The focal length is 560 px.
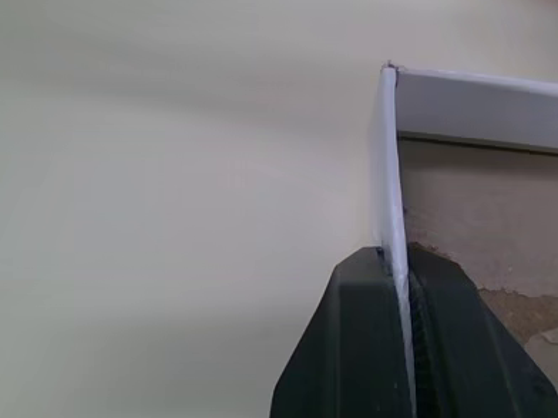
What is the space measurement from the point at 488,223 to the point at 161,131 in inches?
2.83

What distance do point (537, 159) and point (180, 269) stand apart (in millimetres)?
78

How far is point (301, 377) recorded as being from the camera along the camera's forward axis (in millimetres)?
66

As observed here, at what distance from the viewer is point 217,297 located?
106 mm

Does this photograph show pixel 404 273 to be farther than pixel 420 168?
No

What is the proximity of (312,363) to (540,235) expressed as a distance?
6.5 centimetres

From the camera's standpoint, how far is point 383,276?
0.259 ft

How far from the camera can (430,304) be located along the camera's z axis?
2.79 inches

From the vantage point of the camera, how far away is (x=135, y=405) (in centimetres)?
9.5

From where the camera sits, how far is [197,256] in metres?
0.111

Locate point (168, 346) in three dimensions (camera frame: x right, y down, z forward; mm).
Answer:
(-19, 24, 101)

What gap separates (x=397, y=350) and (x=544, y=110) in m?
0.069

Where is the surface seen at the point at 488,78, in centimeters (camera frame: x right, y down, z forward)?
(3.9, -2.5, 10.3)

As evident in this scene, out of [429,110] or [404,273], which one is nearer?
[404,273]

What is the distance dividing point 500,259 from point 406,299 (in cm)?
3.9

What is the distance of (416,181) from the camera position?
0.110 meters

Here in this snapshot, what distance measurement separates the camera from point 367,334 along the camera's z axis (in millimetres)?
67

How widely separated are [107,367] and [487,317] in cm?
6.4

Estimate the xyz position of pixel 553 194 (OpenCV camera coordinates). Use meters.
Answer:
(0.058, -0.003, 0.113)

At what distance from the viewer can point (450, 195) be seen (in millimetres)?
109
